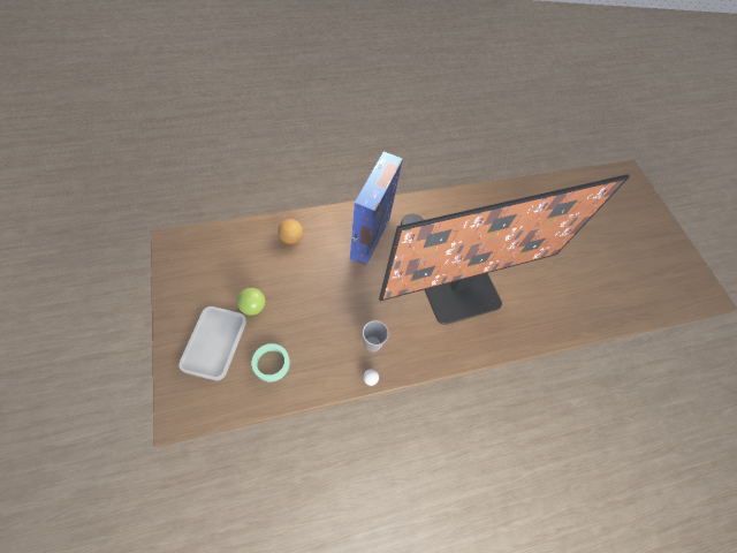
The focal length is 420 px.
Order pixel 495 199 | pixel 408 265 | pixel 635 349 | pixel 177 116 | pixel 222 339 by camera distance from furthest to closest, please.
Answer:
pixel 177 116 → pixel 635 349 → pixel 495 199 → pixel 222 339 → pixel 408 265

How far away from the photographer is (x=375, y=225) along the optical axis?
46.50 inches

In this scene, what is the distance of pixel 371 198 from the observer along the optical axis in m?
1.092

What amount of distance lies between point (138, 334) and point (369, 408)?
106.9cm

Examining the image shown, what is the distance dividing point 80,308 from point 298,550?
1.402 meters

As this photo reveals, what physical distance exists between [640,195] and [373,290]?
1.099 metres

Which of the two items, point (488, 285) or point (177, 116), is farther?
point (177, 116)

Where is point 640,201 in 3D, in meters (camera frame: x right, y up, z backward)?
(1.011, 0.280, -1.558)

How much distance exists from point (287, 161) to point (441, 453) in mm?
1715

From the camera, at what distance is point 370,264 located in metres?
1.336

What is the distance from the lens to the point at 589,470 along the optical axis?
5.747 feet

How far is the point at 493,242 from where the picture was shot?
104.3cm

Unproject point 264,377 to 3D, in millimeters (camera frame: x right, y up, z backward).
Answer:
(-278, -269, -1120)

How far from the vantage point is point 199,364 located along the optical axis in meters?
1.142

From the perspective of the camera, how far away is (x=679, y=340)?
2.071 m

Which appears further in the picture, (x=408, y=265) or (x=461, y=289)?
(x=461, y=289)

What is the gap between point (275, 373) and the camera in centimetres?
112.6
